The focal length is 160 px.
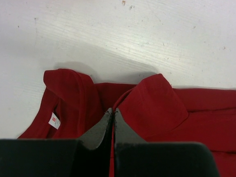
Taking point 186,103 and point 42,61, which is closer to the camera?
point 42,61

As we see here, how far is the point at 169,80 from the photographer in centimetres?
30.0

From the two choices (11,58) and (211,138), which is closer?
(11,58)

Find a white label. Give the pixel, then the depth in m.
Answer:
(54, 120), 0.281 m

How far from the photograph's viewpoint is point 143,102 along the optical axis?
0.273m

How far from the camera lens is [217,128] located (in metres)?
0.325

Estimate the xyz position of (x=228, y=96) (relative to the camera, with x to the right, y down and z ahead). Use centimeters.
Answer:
(22.6, 1.7, 31.7)

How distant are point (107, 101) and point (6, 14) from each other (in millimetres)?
208

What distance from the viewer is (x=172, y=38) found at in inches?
11.17

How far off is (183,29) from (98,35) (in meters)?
0.151

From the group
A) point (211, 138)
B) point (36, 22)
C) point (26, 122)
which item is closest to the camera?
point (36, 22)

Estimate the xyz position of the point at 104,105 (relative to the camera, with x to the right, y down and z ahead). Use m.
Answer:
(-0.025, 0.030, 0.286)

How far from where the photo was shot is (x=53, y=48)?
26.5cm

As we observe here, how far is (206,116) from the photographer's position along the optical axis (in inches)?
12.37

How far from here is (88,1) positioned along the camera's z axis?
25.6cm

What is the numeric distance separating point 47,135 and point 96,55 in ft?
0.557

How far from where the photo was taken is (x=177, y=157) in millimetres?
36

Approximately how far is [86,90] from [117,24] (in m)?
0.123
